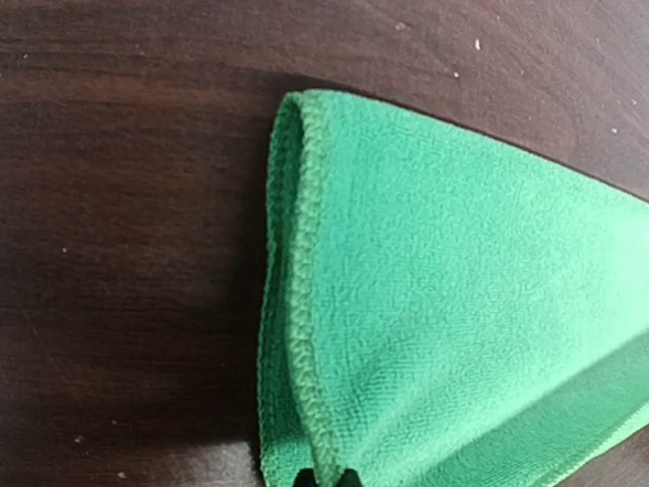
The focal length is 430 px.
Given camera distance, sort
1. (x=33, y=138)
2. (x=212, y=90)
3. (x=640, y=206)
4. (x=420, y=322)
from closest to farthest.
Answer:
1. (x=33, y=138)
2. (x=212, y=90)
3. (x=420, y=322)
4. (x=640, y=206)

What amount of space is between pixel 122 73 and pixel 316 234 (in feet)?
0.222

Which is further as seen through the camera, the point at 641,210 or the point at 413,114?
the point at 641,210

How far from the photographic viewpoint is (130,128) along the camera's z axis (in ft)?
0.331

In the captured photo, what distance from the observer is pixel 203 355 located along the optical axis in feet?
0.364

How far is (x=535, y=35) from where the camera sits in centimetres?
17.3

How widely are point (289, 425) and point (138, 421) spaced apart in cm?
4.3

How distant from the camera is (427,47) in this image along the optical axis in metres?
0.143

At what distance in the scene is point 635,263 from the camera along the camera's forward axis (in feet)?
0.705

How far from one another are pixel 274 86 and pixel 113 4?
5.3 centimetres

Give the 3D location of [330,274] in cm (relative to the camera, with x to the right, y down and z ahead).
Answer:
(0.2, 0.8, 11.8)

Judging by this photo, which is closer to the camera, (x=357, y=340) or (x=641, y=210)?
(x=357, y=340)

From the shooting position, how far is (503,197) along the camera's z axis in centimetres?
15.4

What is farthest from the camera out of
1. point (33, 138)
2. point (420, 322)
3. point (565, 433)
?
point (565, 433)

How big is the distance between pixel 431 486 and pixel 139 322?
107mm

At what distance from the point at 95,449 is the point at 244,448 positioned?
0.145ft

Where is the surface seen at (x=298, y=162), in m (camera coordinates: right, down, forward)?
(-0.007, -0.022, 0.115)

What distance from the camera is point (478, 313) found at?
0.484 feet

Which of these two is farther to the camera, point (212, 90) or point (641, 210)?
point (641, 210)

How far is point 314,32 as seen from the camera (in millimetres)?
123

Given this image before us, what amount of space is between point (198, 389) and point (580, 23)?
0.259m

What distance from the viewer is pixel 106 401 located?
0.099 m

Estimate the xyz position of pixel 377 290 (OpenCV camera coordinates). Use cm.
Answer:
(1.6, 1.4, 12.7)
